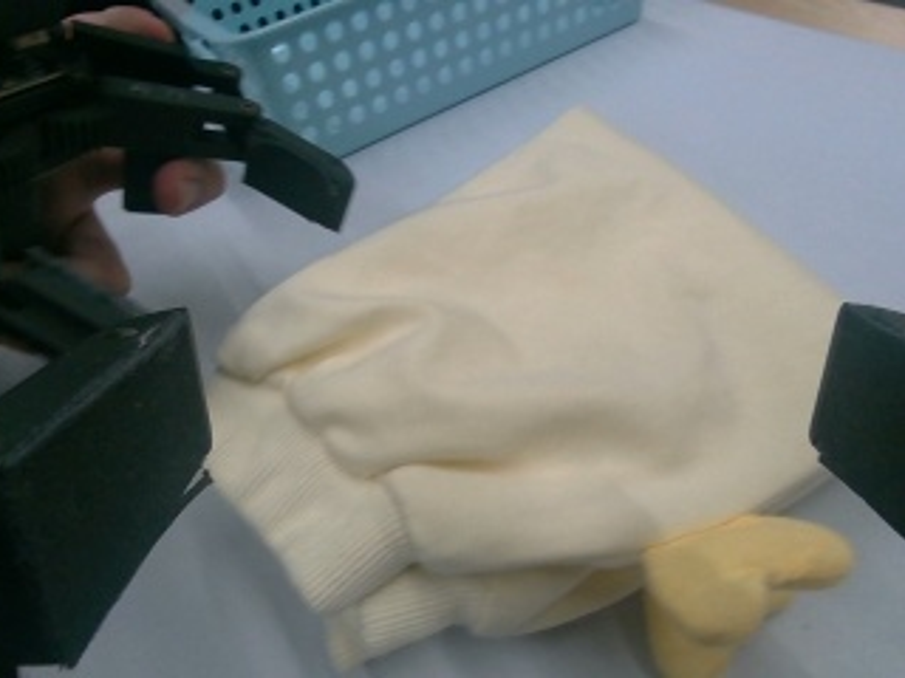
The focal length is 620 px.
The true width of the garment is thirteen centimetres.
